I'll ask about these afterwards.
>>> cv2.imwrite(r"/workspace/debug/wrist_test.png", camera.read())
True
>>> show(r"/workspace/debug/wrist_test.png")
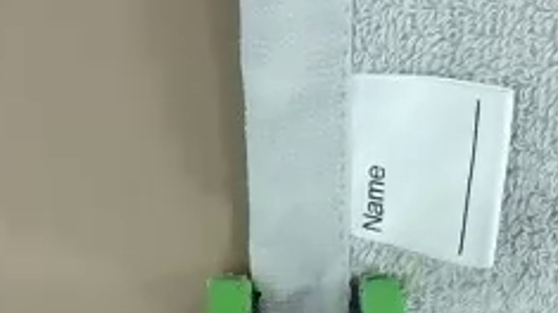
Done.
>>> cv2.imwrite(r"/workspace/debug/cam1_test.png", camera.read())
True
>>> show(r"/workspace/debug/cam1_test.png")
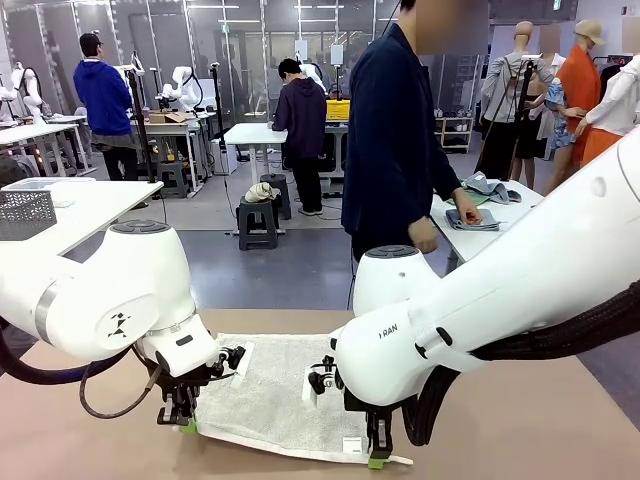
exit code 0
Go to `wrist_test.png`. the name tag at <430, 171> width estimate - 2.6 cm
